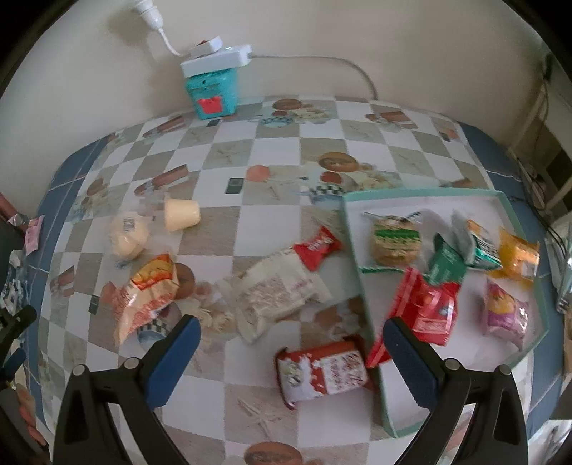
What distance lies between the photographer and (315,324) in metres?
0.19

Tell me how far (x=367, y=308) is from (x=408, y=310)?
0.04 m

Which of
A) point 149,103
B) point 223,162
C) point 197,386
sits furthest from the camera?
point 149,103

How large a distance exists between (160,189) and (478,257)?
40.5 cm

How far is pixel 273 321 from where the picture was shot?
189 mm

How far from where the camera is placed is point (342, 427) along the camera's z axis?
146mm

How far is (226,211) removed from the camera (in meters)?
0.24

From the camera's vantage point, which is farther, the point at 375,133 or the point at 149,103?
the point at 149,103

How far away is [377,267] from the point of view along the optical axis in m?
0.19

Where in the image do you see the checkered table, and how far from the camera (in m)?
(250, 150), 0.281 m

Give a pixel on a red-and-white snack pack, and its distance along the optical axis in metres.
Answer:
(321, 372), 0.148 metres

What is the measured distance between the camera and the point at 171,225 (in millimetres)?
205

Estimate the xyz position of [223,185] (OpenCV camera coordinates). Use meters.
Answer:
(-0.083, -0.084, 0.256)

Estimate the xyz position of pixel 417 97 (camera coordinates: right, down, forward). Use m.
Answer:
(0.271, -0.330, 0.323)

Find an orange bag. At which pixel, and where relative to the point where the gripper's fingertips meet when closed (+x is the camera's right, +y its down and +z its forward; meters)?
(146, 293), offset (-0.134, 0.001, 0.042)

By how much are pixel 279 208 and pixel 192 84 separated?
0.27 meters

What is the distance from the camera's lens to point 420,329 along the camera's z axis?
12.3 centimetres

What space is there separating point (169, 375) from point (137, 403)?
0.03m

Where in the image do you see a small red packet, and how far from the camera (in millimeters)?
(316, 246), 201 millimeters

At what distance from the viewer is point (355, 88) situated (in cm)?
33.2

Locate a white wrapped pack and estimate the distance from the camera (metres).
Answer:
[275,290], 0.183 metres

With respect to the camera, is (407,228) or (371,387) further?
(407,228)

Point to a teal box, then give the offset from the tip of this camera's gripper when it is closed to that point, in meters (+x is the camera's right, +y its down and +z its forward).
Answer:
(212, 95), offset (-0.129, -0.296, 0.150)
